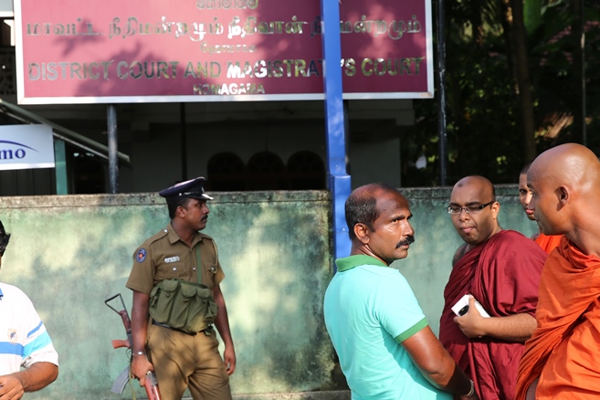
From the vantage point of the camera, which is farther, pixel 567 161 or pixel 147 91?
pixel 147 91

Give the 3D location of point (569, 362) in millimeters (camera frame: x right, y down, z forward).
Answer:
(840, 506, 3013)

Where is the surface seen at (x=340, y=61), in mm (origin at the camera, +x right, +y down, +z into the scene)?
(299, -1034, 7258)

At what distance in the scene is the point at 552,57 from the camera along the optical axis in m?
17.2

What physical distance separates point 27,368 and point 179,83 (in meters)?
4.05

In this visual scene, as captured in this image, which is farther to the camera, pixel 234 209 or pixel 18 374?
pixel 234 209

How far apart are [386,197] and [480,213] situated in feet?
4.28

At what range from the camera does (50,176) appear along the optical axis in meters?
14.2

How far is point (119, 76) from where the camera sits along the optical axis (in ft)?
23.9

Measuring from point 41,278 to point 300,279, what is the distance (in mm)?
1930

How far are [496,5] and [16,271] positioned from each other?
11878mm

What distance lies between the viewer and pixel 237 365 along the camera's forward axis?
7.20 meters

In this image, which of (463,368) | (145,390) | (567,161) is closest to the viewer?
(567,161)

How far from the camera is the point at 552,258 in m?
3.22

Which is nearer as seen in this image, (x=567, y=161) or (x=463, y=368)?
(x=567, y=161)

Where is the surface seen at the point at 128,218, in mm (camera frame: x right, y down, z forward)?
(-1284, 140, 7163)

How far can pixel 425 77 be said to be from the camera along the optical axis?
7656 millimetres

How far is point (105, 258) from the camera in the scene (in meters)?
7.10

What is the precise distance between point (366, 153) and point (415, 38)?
9.00 metres

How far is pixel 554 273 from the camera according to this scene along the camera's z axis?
125 inches

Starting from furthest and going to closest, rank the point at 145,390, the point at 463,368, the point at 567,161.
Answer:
1. the point at 145,390
2. the point at 463,368
3. the point at 567,161

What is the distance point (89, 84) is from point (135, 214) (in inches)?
41.0

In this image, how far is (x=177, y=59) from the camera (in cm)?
736
